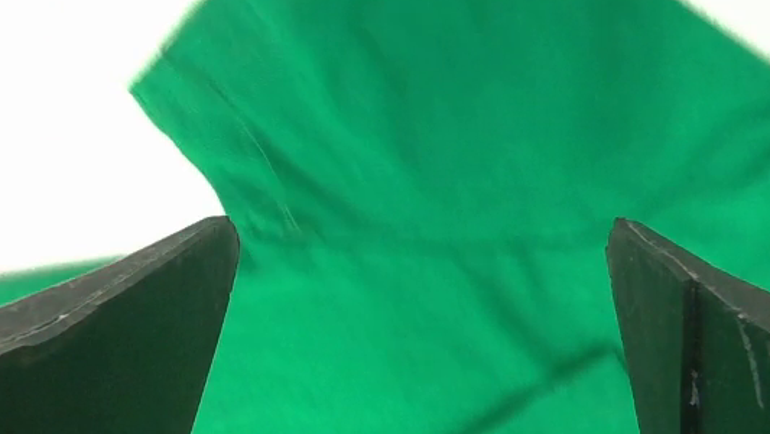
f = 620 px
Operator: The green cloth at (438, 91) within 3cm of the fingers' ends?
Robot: no
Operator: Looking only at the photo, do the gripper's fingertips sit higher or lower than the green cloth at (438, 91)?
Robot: lower
